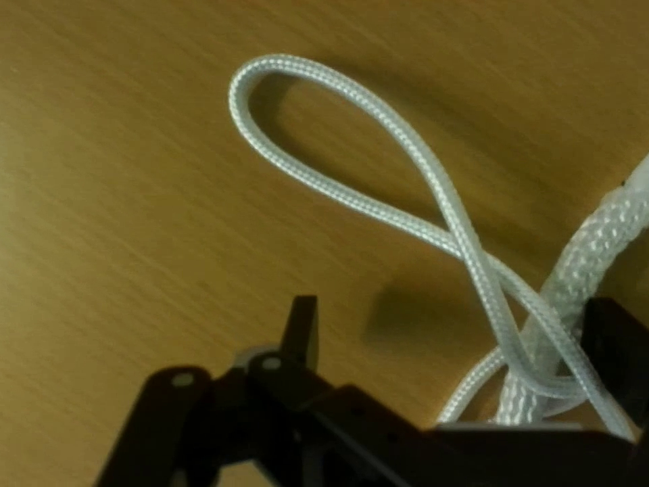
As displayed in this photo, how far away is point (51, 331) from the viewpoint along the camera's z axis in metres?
0.189

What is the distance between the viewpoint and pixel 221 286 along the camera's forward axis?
0.581ft

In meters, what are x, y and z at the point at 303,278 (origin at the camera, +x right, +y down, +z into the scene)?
(-0.007, 0.012, 0.172)

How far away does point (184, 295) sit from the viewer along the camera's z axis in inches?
7.06

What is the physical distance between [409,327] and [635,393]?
0.069m

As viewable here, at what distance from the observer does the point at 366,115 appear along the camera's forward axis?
0.529ft

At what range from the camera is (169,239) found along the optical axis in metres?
0.177

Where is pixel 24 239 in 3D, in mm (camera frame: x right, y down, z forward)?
(-107, -1, 185)

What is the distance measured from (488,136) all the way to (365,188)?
43 mm

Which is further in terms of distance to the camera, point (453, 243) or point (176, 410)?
point (453, 243)

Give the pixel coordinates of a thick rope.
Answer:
(589, 246)

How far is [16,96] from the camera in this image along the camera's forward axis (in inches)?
7.04

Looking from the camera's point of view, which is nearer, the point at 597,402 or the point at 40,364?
the point at 597,402

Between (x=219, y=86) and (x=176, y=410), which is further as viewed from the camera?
(x=219, y=86)

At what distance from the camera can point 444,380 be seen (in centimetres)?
17.0

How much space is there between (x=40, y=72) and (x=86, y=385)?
0.112 metres

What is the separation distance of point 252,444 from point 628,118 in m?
0.145

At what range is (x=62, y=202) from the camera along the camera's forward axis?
181 millimetres
